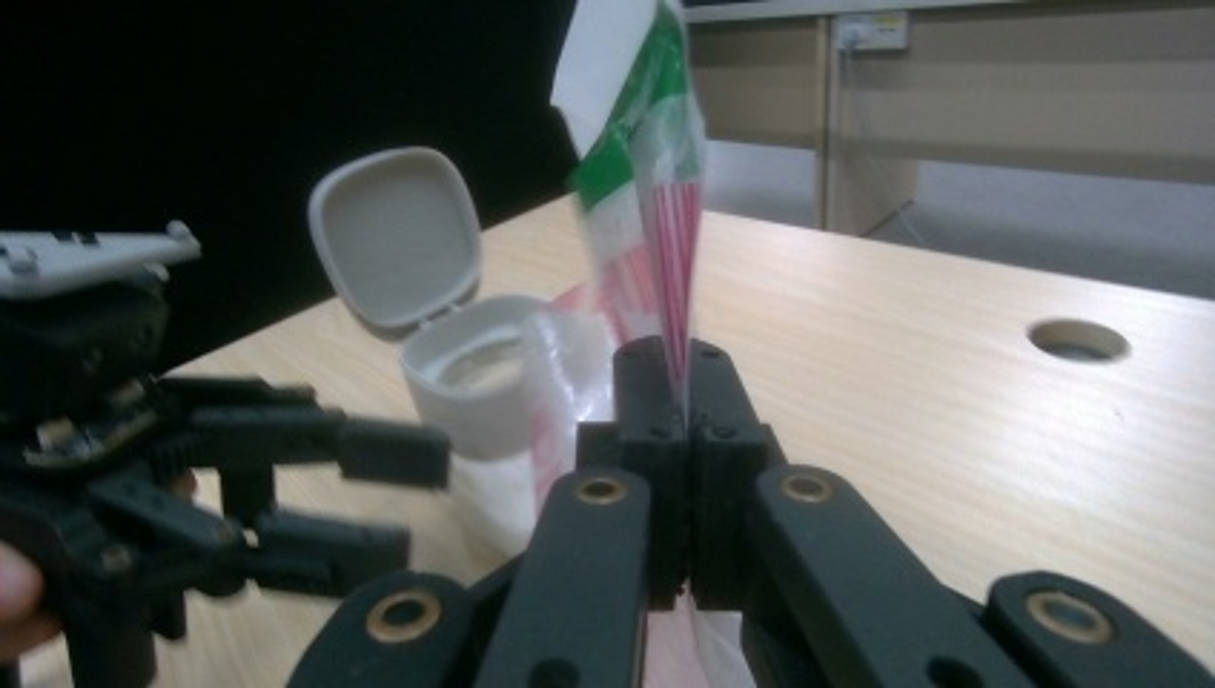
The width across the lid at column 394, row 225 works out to 77 mm.
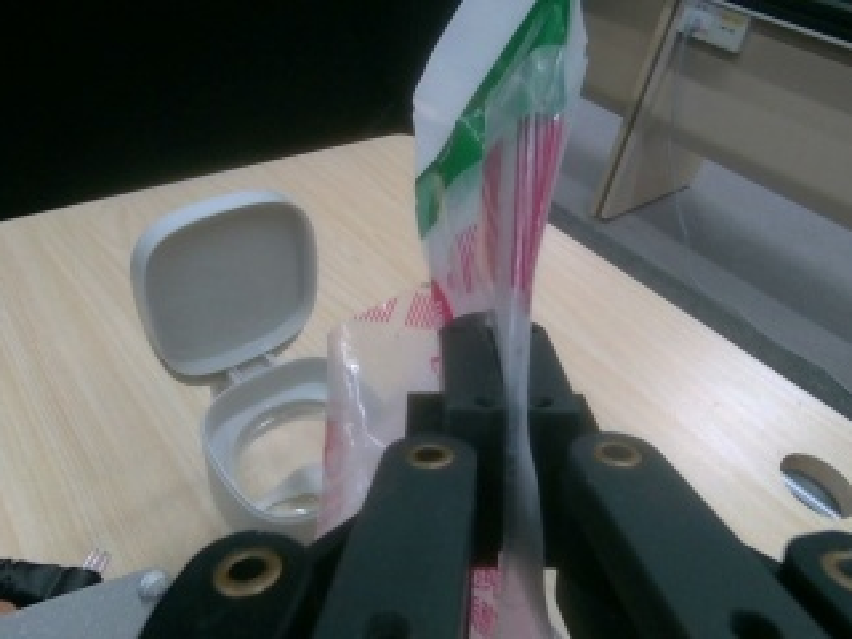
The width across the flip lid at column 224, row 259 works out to 74 mm.
